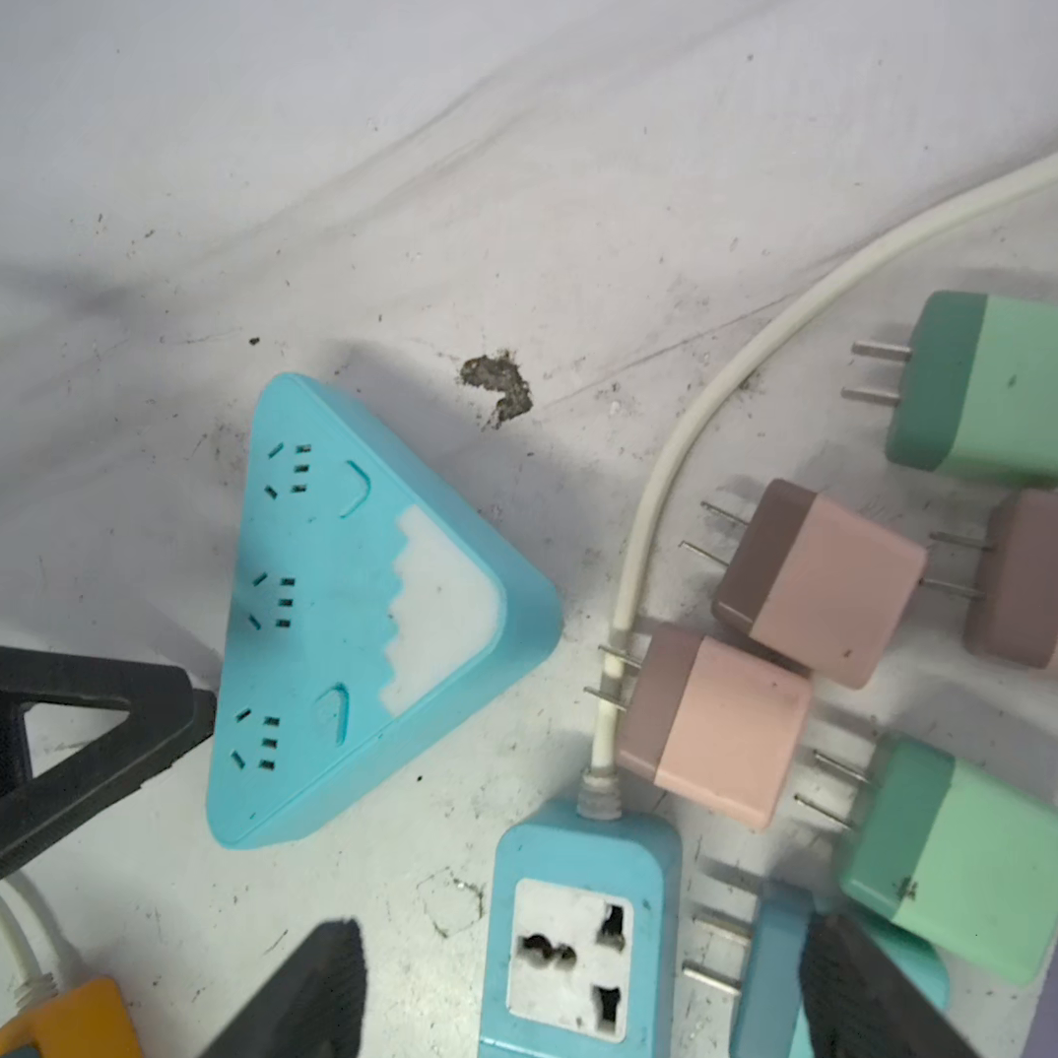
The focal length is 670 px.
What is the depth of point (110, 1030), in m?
0.247
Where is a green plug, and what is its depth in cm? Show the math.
Pixel: (958, 855)
Edge pixels: (895, 924), (972, 766)
Size in pixels = √((972 − 895)² + (924 − 766)²) = 176 px
Real size ≈ 4.1 cm
Distance from the camera = focal length × real size / size in pixels = 670 × 4.1 / 176 = 15.6 cm
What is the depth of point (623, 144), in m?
0.240
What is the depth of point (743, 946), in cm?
19.6
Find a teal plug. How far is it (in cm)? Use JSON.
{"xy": [767, 1020], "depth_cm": 16.7}
